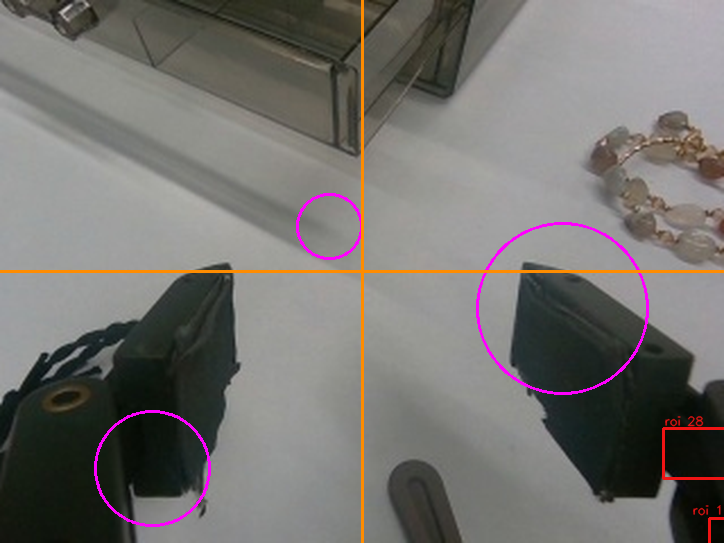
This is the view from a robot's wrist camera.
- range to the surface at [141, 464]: 6.9 cm
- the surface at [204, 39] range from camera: 13.4 cm
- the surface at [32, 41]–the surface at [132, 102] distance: 7.1 cm
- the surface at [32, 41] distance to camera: 21.6 cm
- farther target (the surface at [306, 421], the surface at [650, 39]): the surface at [650, 39]
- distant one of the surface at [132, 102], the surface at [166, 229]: the surface at [132, 102]
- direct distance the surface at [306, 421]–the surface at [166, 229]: 8.1 cm
